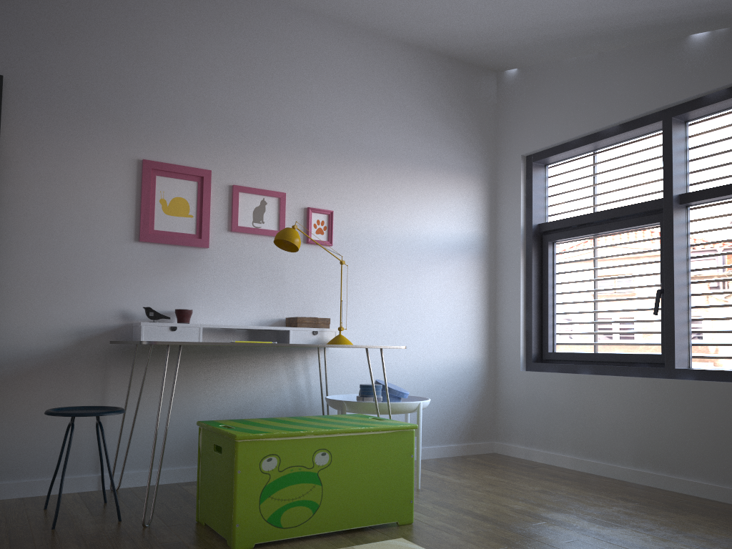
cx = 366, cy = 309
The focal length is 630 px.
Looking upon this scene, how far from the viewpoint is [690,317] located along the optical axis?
355cm

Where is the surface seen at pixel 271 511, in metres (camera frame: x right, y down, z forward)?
(-0.35, 0.75, 2.34)

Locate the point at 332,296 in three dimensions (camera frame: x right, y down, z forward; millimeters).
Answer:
(-212, -81, 3946)

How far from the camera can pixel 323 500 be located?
2.46 m

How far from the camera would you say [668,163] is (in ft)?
11.7

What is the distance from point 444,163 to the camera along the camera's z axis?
14.6 feet

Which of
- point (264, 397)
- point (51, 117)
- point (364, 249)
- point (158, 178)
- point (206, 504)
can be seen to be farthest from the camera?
point (364, 249)

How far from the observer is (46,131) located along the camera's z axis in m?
3.15

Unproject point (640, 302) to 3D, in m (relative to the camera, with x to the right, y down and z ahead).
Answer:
(1.66, -0.04, 3.83)

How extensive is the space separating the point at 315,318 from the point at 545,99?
2225 millimetres

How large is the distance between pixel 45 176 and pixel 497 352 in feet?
10.2

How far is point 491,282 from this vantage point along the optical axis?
464cm

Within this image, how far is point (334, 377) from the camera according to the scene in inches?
155

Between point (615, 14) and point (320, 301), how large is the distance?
2252 mm

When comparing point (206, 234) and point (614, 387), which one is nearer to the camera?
point (206, 234)

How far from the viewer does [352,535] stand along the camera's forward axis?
2495mm

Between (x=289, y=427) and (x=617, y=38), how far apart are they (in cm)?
292

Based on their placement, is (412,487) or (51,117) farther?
(51,117)

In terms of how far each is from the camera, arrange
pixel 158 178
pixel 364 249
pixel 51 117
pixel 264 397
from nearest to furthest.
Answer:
1. pixel 51 117
2. pixel 158 178
3. pixel 264 397
4. pixel 364 249

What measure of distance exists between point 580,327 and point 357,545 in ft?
8.06

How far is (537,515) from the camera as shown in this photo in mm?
2860

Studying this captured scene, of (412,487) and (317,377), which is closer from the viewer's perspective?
(412,487)

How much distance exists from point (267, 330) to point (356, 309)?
63cm
